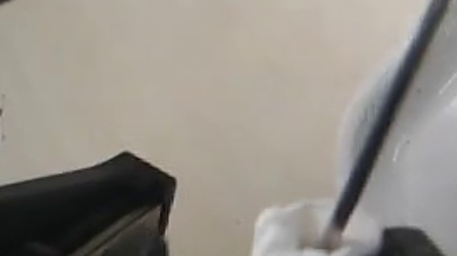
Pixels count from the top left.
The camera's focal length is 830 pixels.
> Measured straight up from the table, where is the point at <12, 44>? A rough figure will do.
0in.
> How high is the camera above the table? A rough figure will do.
7in.
